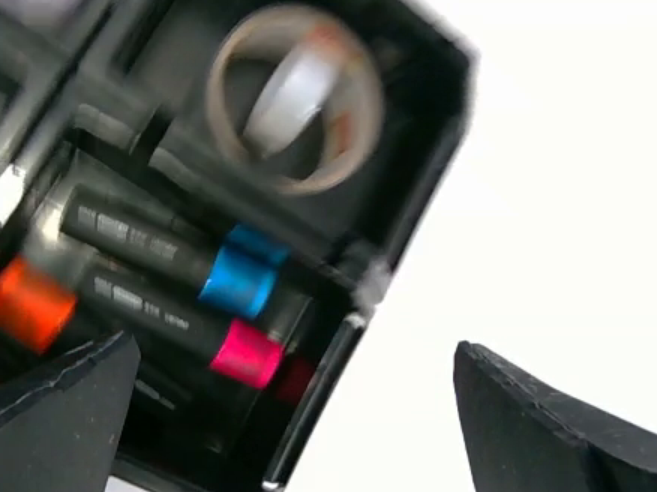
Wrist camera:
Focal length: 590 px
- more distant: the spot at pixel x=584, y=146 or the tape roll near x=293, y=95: The spot at pixel x=584, y=146.
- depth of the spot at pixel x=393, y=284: 35.8 cm.
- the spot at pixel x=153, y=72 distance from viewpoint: 30.2 cm.
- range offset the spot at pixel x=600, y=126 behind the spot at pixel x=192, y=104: 12.5 cm.
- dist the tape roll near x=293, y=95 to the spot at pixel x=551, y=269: 23.2 cm.
